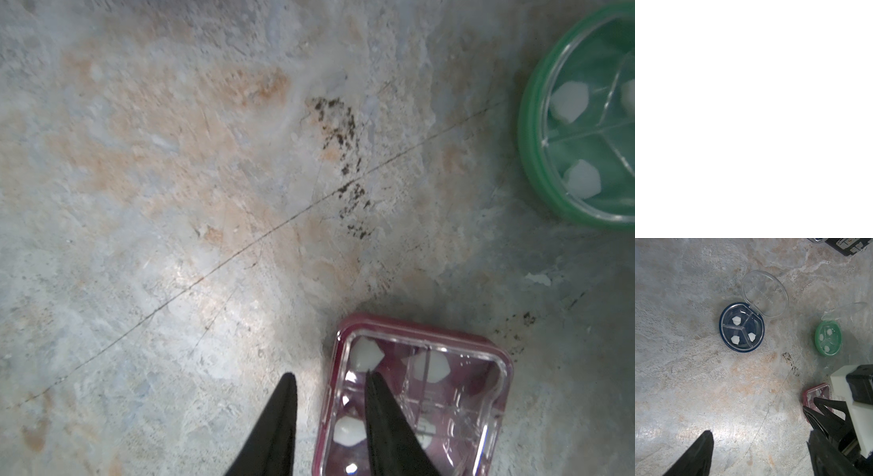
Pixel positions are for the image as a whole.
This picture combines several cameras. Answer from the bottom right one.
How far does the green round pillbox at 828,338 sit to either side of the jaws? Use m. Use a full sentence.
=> Compared with the fingertips, the green round pillbox at 828,338 sits off to the side by 0.151 metres right.
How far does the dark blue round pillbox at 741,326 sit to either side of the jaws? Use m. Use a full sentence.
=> Compared with the fingertips, the dark blue round pillbox at 741,326 sits off to the side by 0.032 metres left.
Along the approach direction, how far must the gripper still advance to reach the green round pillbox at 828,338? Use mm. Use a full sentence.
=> Counting only the direction the gripper points, the green round pillbox at 828,338 is ahead of the jaw tips by 224 millimetres.
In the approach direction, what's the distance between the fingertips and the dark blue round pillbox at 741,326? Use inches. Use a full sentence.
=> The forward distance from the fingertips along the tool axis to the dark blue round pillbox at 741,326 is 6.3 inches.
